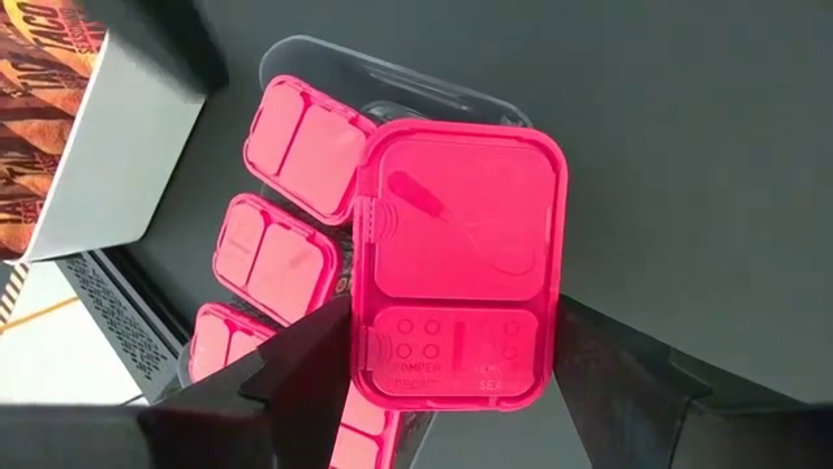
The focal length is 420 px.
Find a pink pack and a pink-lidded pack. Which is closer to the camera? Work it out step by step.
Pink pack: at (276, 258), depth ~ 18.8 cm
Pink-lidded pack: at (461, 196), depth ~ 9.2 cm
Comparison: 9.2 < 18.8
Closer to the camera: pink-lidded pack
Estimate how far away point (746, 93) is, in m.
0.191
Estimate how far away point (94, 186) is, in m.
0.278
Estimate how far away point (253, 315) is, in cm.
20.3
